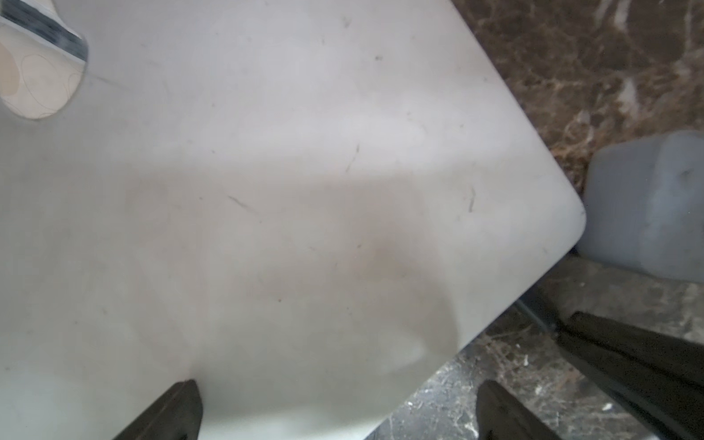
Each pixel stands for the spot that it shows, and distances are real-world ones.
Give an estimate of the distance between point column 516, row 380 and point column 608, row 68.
about 120 mm
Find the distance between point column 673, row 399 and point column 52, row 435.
about 179 mm
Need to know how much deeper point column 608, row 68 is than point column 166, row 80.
about 38 mm
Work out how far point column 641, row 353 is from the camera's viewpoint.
about 93 mm
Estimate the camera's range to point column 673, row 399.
about 82 mm
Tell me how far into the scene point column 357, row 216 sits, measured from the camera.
about 96 mm
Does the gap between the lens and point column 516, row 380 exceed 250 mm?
no
